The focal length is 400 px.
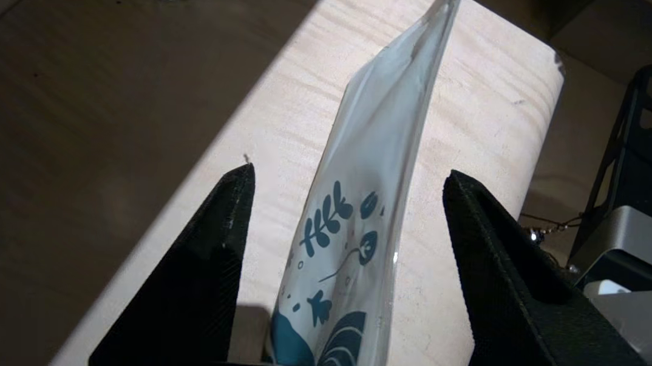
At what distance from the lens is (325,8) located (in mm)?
292

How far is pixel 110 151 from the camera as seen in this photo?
222 mm

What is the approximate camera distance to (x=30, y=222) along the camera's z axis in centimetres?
20.0

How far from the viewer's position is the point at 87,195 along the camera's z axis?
0.211m

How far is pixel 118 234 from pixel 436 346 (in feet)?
0.622

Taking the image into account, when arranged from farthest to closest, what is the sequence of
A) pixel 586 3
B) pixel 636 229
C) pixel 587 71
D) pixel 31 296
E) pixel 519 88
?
pixel 587 71 → pixel 586 3 → pixel 636 229 → pixel 519 88 → pixel 31 296

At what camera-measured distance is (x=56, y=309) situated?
19.0cm

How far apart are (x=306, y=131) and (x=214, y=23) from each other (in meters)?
0.099

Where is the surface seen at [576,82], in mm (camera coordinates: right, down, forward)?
(894, -358, 1425)

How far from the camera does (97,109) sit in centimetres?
22.9

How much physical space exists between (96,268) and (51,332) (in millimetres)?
36

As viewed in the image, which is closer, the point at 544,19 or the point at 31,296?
the point at 31,296

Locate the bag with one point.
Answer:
(365, 210)

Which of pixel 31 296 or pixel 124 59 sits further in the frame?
pixel 124 59

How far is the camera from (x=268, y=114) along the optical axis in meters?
0.252

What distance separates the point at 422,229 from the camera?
24.9cm

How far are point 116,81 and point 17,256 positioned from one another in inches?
4.41

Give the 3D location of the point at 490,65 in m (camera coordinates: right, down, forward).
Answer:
(0.127, -0.091, 0.308)
